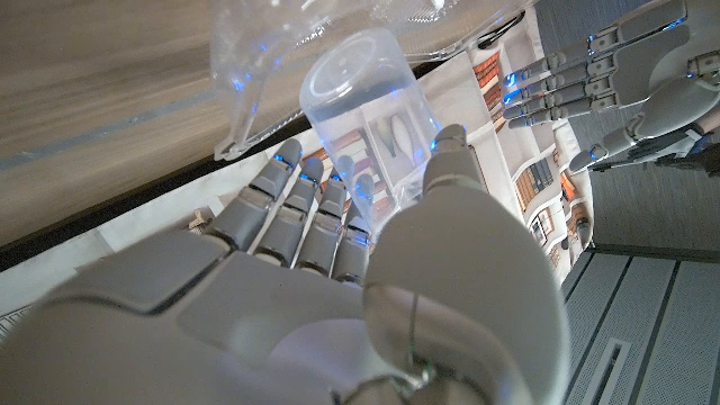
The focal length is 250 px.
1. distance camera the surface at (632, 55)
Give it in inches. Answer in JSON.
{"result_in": 10.7}
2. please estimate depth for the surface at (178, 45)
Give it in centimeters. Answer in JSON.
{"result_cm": 14.8}
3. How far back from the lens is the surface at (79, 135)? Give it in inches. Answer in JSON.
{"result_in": 7.1}
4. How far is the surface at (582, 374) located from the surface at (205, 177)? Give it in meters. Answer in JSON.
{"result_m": 1.853}
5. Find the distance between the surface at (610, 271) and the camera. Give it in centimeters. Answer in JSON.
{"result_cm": 169.7}
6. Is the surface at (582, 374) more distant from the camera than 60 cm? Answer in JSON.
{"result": true}
